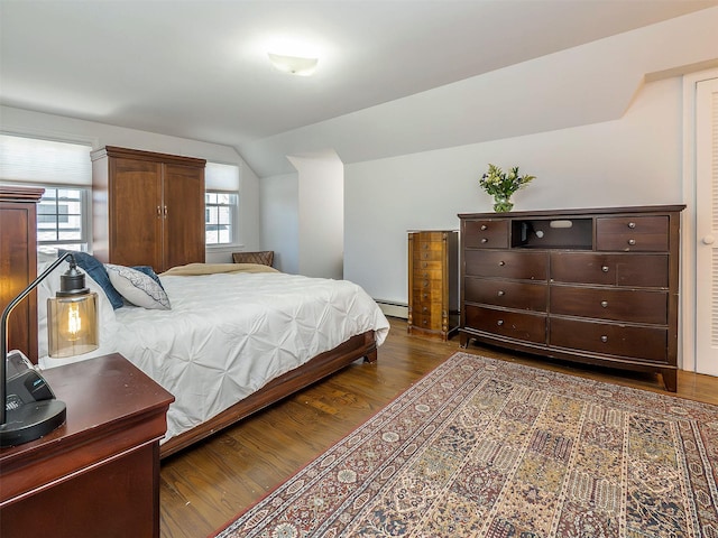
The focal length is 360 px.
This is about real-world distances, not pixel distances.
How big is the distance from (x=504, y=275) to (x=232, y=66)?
9.38ft

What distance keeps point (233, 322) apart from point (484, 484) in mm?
1467

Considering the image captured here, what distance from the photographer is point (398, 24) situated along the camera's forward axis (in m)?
2.35

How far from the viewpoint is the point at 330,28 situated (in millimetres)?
2396

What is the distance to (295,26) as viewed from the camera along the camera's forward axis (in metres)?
2.38

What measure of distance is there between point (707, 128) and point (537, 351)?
6.87 ft

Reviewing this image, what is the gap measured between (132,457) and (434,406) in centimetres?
182

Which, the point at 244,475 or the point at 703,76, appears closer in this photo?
the point at 244,475

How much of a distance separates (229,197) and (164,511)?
5134mm

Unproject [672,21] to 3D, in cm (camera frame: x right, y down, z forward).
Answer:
(206, -163, 239)

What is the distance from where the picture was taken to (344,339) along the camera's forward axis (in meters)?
2.78

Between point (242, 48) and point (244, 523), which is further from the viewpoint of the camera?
point (242, 48)

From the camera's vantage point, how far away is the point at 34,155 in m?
3.92

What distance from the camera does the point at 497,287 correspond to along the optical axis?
324 centimetres

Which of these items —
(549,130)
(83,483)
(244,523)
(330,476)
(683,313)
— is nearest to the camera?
(83,483)

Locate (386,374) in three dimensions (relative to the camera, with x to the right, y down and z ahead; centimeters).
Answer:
(22, 84, 288)

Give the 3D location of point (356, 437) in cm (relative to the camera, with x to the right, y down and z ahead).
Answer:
(-2, 91, 196)

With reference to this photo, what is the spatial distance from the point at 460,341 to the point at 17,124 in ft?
16.6

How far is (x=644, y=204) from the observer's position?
120 inches

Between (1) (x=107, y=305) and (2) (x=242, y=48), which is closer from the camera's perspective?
(1) (x=107, y=305)

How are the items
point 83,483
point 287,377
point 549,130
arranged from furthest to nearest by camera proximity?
point 549,130
point 287,377
point 83,483

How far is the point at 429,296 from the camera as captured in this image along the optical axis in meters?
3.97

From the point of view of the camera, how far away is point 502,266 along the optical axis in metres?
3.20
